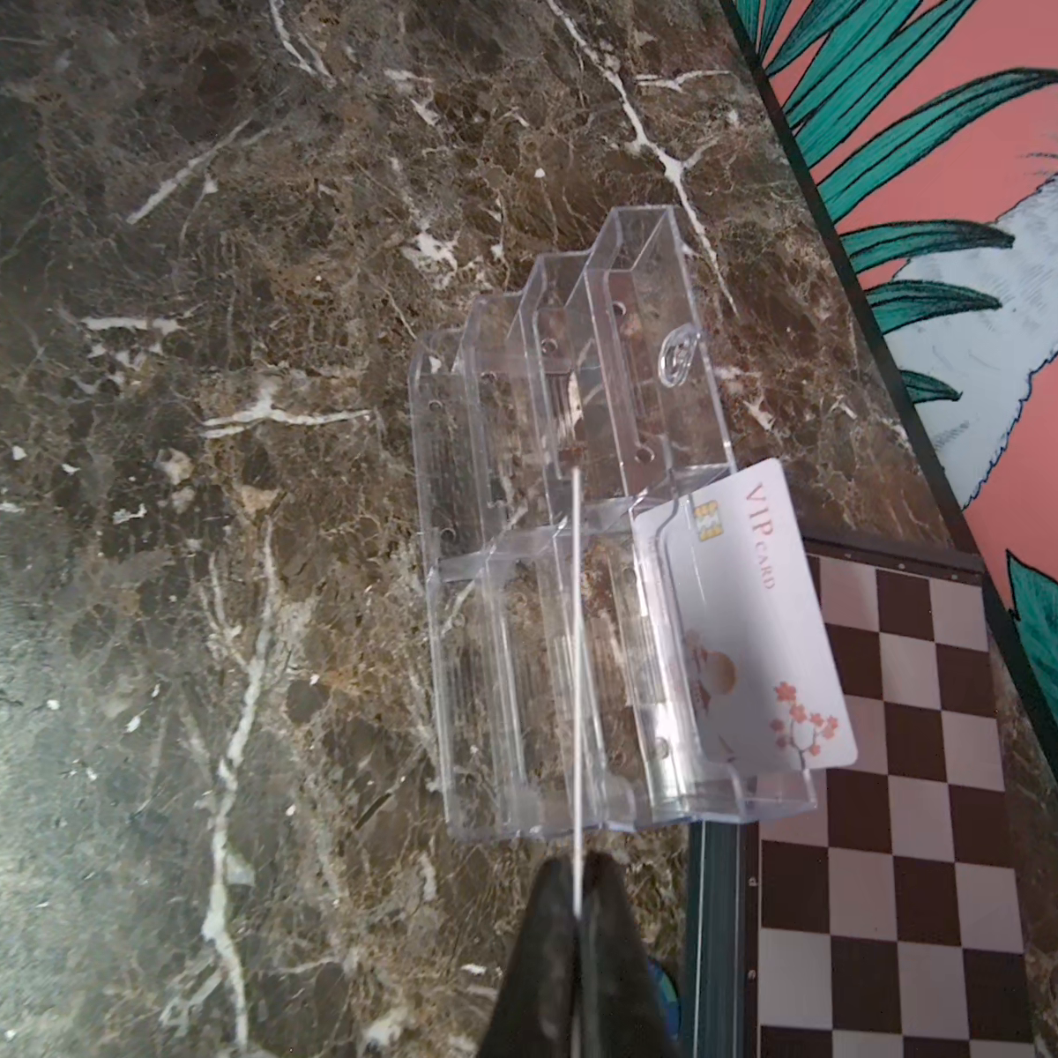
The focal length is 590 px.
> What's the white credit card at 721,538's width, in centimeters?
4.4 centimeters
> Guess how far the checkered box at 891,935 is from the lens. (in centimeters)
22.1 centimeters
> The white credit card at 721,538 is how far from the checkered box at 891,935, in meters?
0.158 meters
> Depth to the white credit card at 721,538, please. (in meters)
0.191 meters
